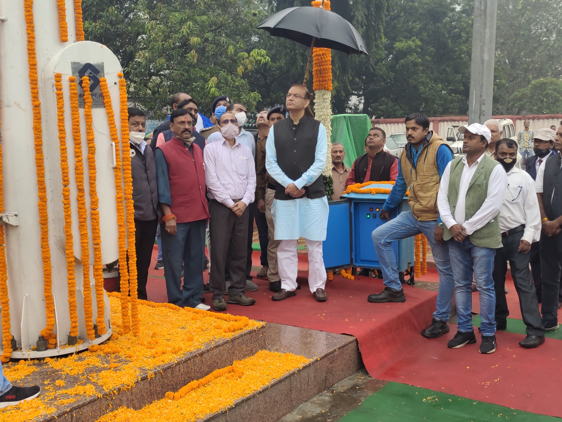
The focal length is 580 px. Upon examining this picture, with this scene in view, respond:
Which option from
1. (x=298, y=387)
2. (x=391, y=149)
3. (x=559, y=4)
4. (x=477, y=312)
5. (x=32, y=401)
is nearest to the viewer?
(x=32, y=401)

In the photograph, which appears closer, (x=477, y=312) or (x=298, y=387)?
(x=298, y=387)

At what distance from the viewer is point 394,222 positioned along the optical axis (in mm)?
5573

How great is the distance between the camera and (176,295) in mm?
5121

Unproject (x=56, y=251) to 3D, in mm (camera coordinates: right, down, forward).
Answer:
(-1402, 252, 3625)

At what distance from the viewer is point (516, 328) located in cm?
557

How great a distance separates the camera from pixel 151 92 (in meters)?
16.1

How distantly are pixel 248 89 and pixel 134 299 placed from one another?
15.3 metres

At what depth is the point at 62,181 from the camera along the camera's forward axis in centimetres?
356

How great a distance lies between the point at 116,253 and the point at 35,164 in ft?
2.49

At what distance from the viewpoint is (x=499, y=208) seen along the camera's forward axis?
15.7 feet

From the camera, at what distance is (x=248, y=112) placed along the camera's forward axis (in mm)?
19035

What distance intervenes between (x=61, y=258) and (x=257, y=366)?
1466mm

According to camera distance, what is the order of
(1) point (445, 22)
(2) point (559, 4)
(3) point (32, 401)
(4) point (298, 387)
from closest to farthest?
(3) point (32, 401)
(4) point (298, 387)
(1) point (445, 22)
(2) point (559, 4)

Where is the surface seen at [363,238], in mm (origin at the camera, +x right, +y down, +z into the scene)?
(896, 303, 6340)

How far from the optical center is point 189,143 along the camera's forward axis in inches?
204

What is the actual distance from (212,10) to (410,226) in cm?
1384

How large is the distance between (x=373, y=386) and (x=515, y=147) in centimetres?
253

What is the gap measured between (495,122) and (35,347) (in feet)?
18.0

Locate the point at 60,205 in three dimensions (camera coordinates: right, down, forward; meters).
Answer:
(-1.37, -0.03, 3.61)

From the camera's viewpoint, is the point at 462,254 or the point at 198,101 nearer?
the point at 462,254

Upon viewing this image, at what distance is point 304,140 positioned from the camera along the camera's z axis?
5.54 metres

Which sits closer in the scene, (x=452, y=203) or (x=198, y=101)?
(x=452, y=203)
